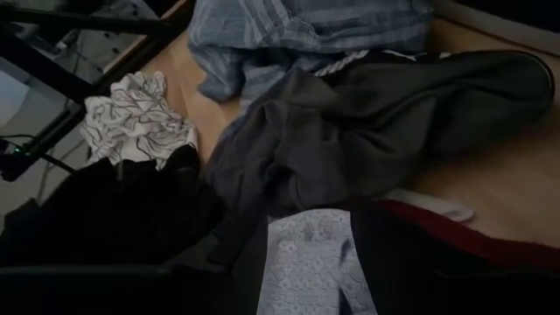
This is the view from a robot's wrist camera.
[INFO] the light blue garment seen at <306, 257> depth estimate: 0.16 metres.
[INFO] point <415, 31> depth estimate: 0.22 metres.
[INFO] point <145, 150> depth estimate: 0.34 metres.
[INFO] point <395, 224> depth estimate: 0.08 metres.
